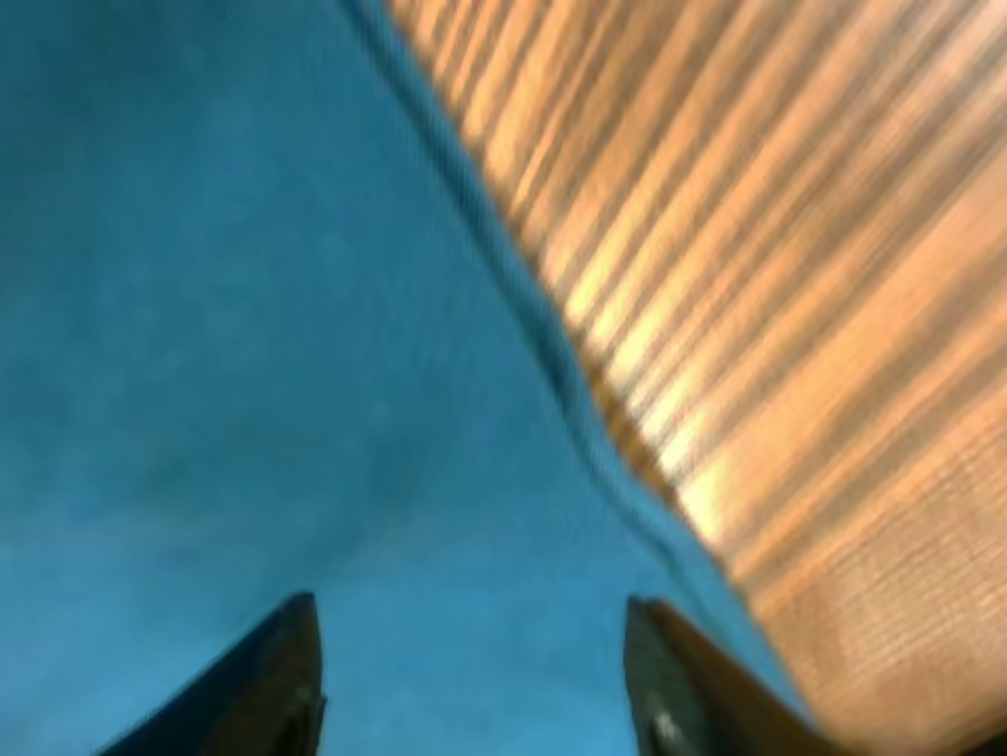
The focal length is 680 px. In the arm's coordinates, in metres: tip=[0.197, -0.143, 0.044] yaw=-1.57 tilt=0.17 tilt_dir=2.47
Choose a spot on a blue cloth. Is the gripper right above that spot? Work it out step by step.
Blue cloth: at (204, 385)
Going straight down, the gripper lands at: (520, 391)
Gap right in the picture ≈ -0.073 m
Gap up in the picture ≈ -0.005 m
Picture right, in the arm's axes = (cos(yaw), sin(yaw)) = (cos(-1.57), sin(-1.57)) = (0.001, -1.000)
Picture up, in the arm's axes = (-sin(yaw), cos(yaw)) = (1.000, 0.001)
Move = gap right × picture right + gap up × picture up = -0.073 × (0.001, -1.000) + (-0.005) × (1.000, 0.001) = (-0.005, 0.073) m
Target = tip + move = (0.197, -0.143) + (-0.005, 0.073) = (0.192, -0.070) m
Length of the move = √((-0.005)² + 0.073²) = 0.073 m
Lined up (within 0.02 m)? 0.073 ≥ 0.02, so no
